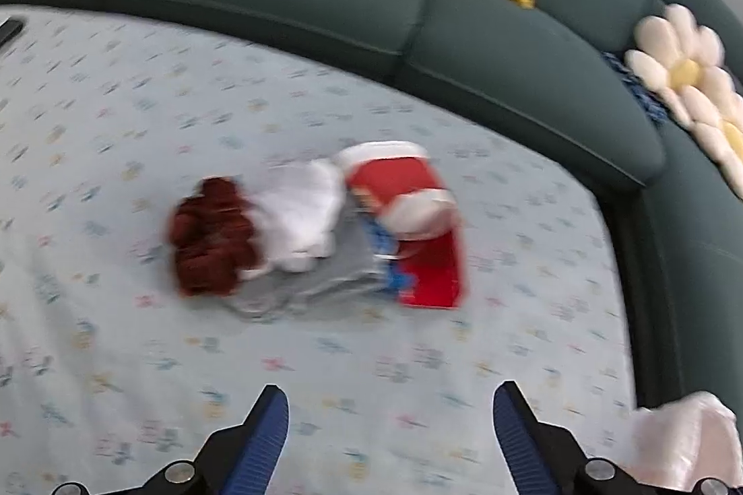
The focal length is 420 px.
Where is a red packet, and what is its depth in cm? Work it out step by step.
Location: (433, 267)
Edges: (427, 241), (432, 308)
Apparent size = sqrt((432 - 427)^2 + (308 - 241)^2) = 67 px
True size: about 5.3 cm
Depth = focal length * true size / apparent size = 420 * 5.3 / 67 = 33.2 cm
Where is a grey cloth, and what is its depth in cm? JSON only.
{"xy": [354, 270], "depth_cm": 27.7}
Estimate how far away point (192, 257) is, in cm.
24.6
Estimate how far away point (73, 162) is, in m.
0.256
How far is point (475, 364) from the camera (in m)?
0.314
